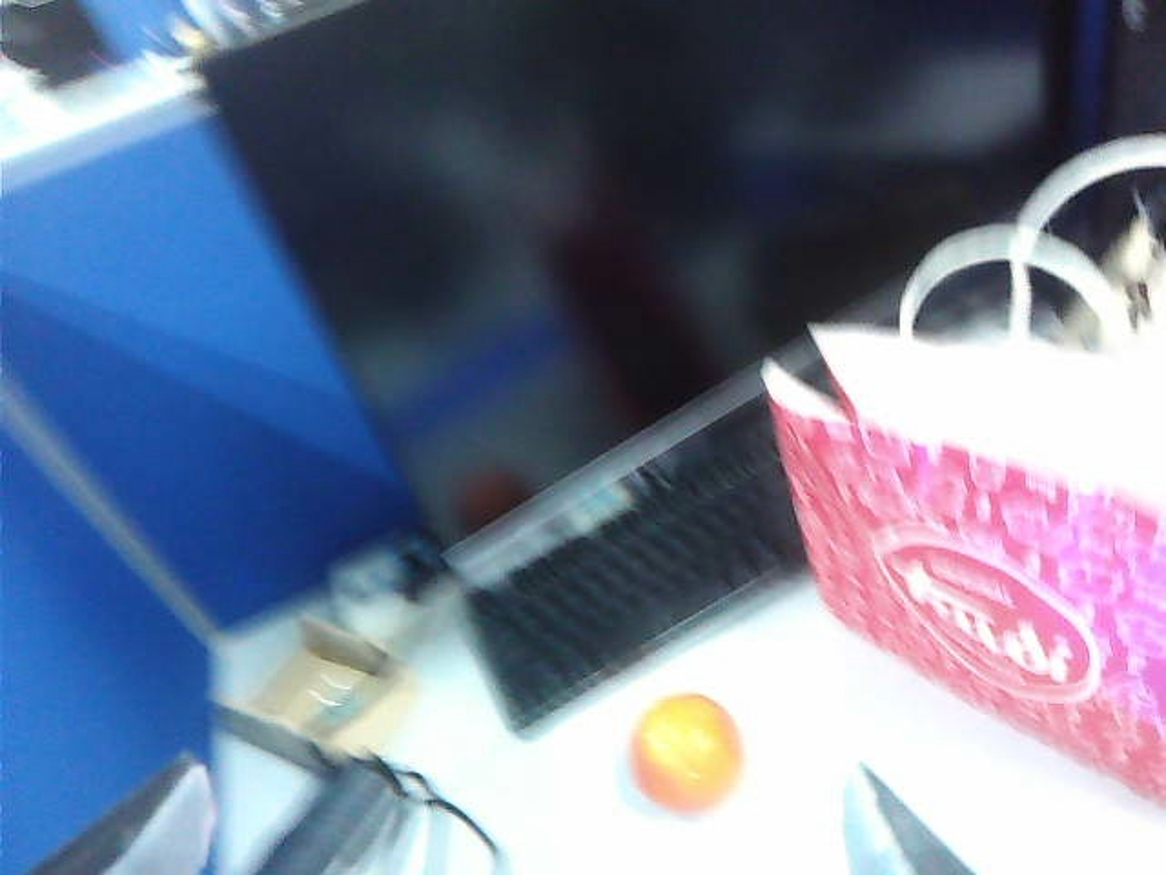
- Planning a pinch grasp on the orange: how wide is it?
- 7.0 centimeters
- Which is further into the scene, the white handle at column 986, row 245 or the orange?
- the white handle
